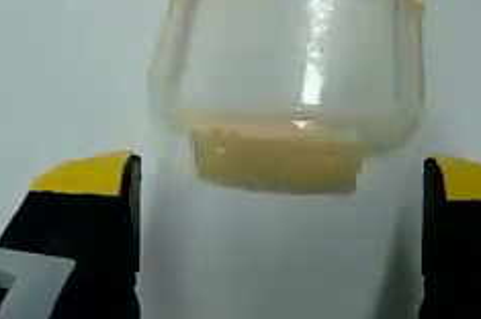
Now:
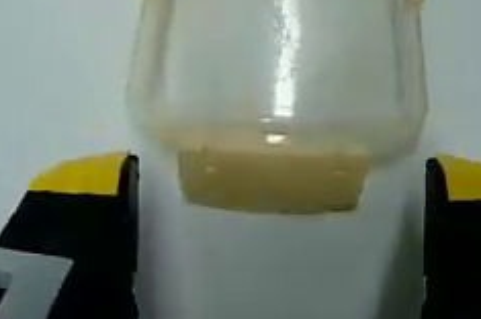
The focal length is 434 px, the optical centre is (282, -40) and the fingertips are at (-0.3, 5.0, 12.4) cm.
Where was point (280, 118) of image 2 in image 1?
[288, 106]
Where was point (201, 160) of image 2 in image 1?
[213, 141]
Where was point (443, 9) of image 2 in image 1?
[444, 13]
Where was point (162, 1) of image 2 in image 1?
out of view
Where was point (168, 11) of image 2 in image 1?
[193, 6]
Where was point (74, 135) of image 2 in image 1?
[94, 128]
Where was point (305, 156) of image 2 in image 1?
[307, 140]
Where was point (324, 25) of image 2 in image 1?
[333, 25]
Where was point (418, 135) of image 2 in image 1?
[414, 129]
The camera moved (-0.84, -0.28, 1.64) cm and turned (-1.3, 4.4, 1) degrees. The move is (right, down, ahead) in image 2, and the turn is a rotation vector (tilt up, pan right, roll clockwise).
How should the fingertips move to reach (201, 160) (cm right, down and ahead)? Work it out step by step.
Same point in image 1: (213, 141)
Lens distortion: too large to triangulate
Depth ~ 13.0 cm
Right of the camera ~ -2.7 cm
Down from the camera ~ 6.6 cm
Offset = (right, down, depth) - fingertips = (-2.7, 6.6, 13.0) - (-0.3, 5.0, 12.4) = (-2.4, 1.6, 0.6) cm
Is that point where the fingertips would close? maybe
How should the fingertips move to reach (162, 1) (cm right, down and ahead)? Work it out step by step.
Same point in image 1: out of view, so can't triangulate
Depth ~ 17.8 cm
Right of the camera ~ -5.1 cm
Down from the camera ~ 1.7 cm
Offset = (right, down, depth) - fingertips = (-5.1, 1.7, 17.8) - (-0.3, 5.0, 12.4) = (-4.8, -3.3, 5.4) cm
Is that point where the fingertips would close? no
